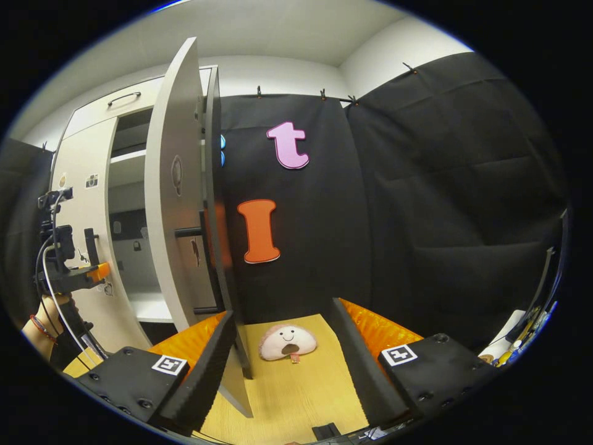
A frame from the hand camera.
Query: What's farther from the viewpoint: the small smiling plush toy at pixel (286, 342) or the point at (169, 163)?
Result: It would be the small smiling plush toy at pixel (286, 342).
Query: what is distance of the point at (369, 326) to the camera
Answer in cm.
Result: Roughly 9.7 centimeters.
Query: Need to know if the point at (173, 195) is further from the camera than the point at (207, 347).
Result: yes
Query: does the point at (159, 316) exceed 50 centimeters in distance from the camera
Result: no
